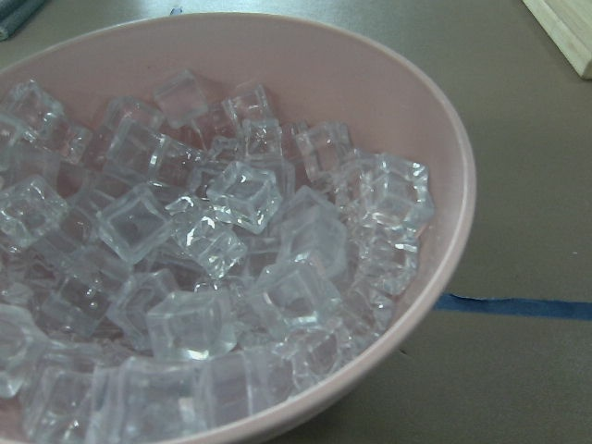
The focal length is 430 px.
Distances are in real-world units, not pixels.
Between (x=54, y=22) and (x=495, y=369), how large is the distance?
1.634ft

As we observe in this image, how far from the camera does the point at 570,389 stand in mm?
187

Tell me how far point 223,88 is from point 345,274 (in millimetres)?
128

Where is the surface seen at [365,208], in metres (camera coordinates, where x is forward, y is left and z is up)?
(0.174, -0.028, 0.006)

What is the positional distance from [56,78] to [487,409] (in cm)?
24.3

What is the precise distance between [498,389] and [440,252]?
0.099m

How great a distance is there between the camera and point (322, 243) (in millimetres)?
166

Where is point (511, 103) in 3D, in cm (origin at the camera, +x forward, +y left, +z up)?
(31.9, -16.0, 9.0)

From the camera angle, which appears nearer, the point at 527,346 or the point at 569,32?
the point at 527,346

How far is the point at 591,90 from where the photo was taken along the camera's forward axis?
326mm

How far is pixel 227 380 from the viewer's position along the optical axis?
0.374 feet

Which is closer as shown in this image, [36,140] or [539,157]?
[36,140]

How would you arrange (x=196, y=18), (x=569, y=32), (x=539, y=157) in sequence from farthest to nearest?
1. (x=569, y=32)
2. (x=539, y=157)
3. (x=196, y=18)

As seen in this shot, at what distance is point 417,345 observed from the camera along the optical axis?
0.665ft

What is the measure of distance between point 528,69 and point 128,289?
345 millimetres

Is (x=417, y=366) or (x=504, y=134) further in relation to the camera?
(x=504, y=134)

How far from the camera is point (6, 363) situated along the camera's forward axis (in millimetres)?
120

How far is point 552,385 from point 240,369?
0.149 metres

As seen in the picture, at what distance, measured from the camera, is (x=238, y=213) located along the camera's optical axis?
18.5 cm

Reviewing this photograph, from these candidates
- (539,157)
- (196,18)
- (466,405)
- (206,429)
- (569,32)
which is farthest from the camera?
(569,32)

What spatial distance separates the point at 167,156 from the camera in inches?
8.20

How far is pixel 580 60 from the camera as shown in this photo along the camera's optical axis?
0.335m

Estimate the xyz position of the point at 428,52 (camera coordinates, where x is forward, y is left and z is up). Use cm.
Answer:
(37.0, -11.4, 14.8)
